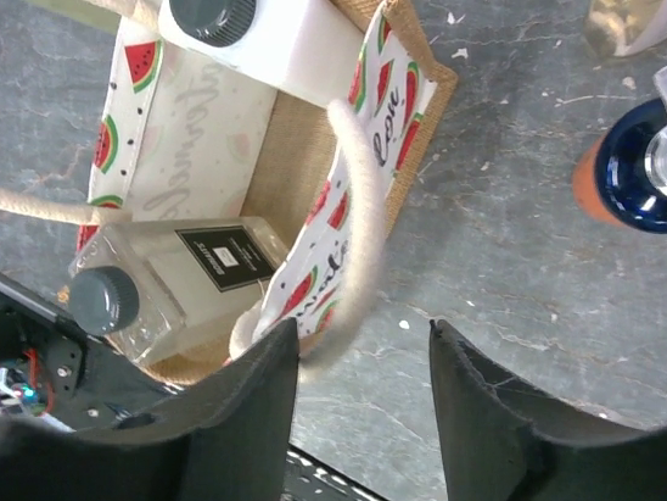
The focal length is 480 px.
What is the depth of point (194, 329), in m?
0.265
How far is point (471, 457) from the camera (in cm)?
9.1
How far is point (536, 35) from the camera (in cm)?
31.6
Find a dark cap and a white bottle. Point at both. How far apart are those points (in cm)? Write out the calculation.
Dark cap: at (216, 15), depth ~ 19.4 cm
White bottle: at (284, 37), depth ~ 20.4 cm
Gap across the image ~ 2.7 cm
Depth gap = 20.4 - 19.4 = 1.0 cm
Distance = sqrt(gap across the image**2 + depth gap**2) = sqrt(2.7**2 + 1.0**2) = 2.9 cm
